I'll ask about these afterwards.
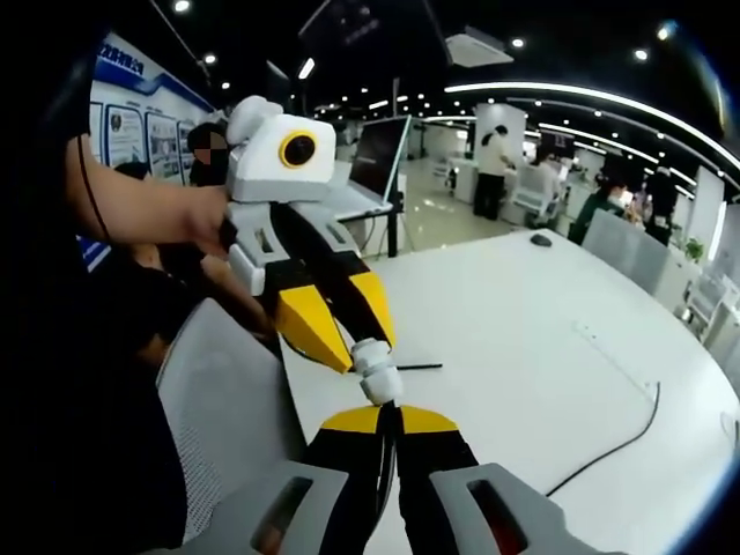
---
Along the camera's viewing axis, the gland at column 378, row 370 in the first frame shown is 109mm out.
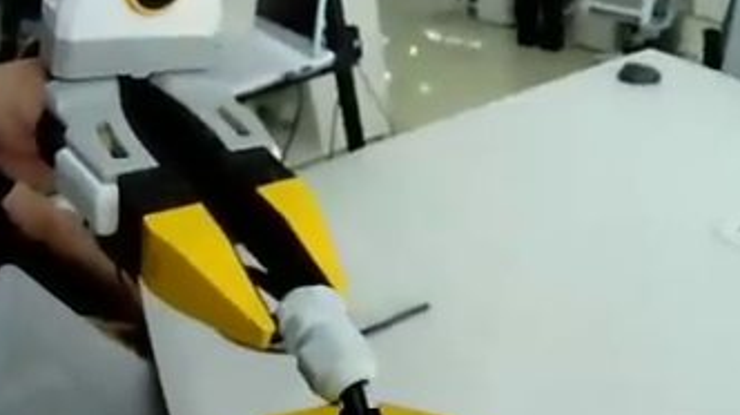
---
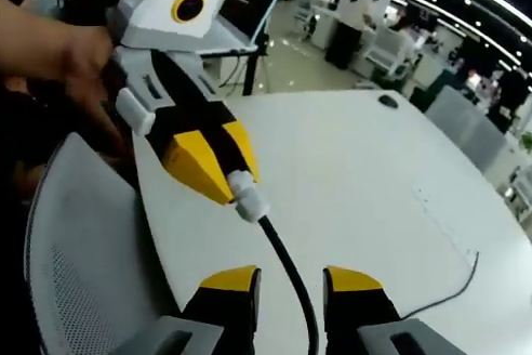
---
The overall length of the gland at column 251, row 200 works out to 32mm.
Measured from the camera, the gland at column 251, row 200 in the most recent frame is 132mm away.
